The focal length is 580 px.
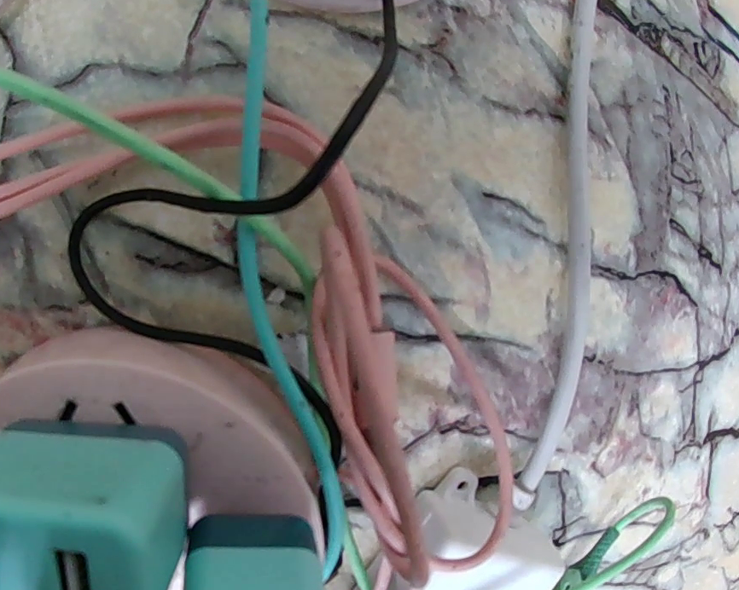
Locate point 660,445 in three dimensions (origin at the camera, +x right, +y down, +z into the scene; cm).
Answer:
(11.7, 5.5, 19.4)

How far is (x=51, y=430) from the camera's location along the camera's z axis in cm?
9.5

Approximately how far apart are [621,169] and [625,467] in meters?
0.107

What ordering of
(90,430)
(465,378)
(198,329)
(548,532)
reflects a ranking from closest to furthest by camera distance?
(90,430)
(198,329)
(465,378)
(548,532)

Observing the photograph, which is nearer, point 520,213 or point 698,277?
point 520,213

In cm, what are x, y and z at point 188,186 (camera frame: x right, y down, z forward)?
(-4.3, -2.6, 13.1)

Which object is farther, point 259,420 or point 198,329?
point 198,329

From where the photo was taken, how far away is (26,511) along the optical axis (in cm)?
6.4

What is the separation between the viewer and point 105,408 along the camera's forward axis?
0.106 m

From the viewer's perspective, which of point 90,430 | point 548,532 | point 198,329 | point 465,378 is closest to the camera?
point 90,430

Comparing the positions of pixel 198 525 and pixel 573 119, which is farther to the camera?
pixel 573 119

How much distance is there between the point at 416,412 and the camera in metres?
0.161

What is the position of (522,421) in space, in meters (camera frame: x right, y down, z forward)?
(0.049, 0.038, 0.172)

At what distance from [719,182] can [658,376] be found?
0.074 meters

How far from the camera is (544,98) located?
0.150m

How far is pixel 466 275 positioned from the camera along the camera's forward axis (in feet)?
0.509

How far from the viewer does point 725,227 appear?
0.181 m

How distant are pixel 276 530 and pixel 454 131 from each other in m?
0.105

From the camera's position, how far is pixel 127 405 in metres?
0.107

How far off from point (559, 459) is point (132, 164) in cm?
15.8

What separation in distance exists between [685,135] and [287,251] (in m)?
0.143

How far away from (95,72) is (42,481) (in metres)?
0.096

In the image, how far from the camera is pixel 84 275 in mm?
127
